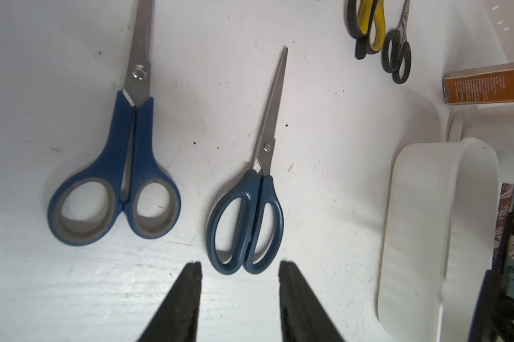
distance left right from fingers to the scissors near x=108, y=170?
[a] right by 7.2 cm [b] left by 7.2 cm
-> b
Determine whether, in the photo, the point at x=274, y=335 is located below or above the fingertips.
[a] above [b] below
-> b
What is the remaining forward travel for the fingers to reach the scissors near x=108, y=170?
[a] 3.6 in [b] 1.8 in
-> b
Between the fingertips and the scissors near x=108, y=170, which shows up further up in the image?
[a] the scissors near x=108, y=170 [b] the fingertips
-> a
